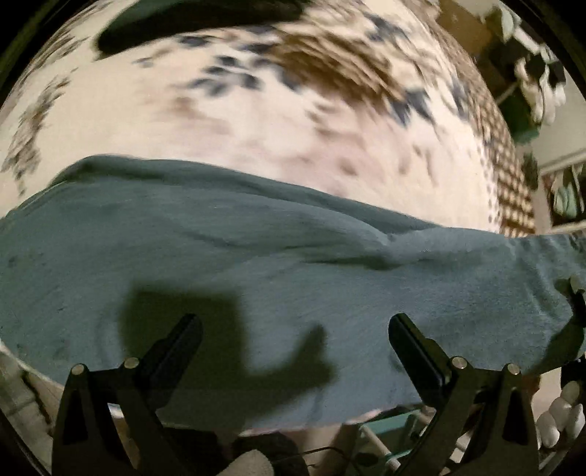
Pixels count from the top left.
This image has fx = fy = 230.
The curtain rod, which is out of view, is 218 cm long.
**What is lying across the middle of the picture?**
A blue-grey garment, likely pants

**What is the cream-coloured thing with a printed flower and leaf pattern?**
A floral cloth, like a bed sheet

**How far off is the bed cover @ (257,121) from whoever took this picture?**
About 160 mm from the camera.

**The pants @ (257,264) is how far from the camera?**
Estimated at 155 mm.

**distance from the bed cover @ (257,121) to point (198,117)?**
The distance is about 50 mm.

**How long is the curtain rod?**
The curtain rod is 218 cm long.

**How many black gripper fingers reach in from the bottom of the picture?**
Two

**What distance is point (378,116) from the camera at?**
It's 192 mm away.

